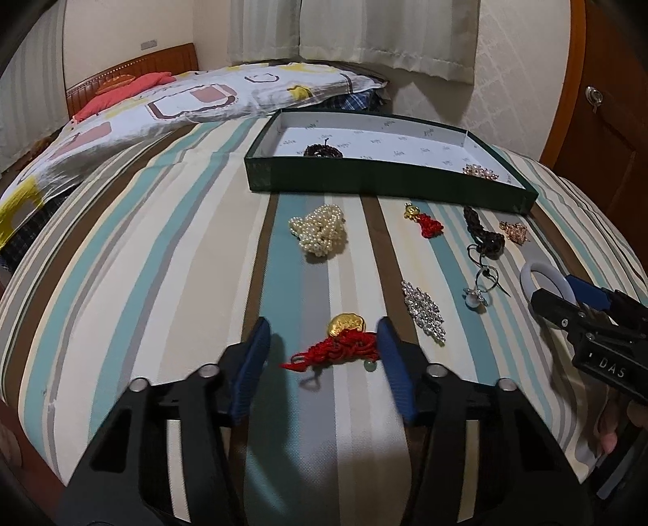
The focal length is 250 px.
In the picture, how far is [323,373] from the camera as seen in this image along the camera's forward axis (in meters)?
0.115

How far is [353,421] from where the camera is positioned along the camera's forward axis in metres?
0.098

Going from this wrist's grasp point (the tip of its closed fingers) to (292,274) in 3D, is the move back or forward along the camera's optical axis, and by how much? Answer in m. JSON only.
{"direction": "forward", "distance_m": 0.027}

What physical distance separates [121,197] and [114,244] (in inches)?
4.04

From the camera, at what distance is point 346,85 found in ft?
2.478

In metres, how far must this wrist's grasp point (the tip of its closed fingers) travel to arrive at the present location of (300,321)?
0.014

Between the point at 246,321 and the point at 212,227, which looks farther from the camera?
the point at 212,227

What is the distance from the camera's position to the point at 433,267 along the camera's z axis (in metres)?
0.167

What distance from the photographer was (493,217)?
220 mm

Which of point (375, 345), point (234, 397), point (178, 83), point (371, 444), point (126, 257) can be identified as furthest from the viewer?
point (178, 83)

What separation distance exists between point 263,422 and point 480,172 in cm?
34.0

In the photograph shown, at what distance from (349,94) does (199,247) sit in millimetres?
886

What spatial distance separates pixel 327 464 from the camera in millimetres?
83

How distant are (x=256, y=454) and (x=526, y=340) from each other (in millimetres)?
177

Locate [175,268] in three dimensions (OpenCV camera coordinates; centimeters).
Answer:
(-10.5, 0.6, 15.5)

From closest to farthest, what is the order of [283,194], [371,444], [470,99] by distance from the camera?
[371,444] → [283,194] → [470,99]

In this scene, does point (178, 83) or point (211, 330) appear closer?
point (211, 330)

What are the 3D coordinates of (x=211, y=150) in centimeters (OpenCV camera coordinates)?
(-15.6, -15.2, 29.5)

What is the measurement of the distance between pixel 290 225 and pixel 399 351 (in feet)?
0.399

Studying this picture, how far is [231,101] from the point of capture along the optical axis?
55.8 cm

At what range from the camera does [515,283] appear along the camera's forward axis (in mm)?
159

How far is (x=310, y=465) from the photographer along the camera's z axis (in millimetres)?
82

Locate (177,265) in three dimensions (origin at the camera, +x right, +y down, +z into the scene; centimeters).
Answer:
(-10.5, 0.3, 15.8)

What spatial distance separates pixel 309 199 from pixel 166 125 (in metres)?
0.490

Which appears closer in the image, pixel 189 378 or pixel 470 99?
pixel 189 378

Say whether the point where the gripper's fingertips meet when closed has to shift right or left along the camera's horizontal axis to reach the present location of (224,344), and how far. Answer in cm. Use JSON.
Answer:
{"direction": "left", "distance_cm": 5.4}

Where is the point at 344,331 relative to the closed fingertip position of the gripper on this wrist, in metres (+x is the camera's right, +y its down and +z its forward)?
(0.010, 0.001, -0.006)
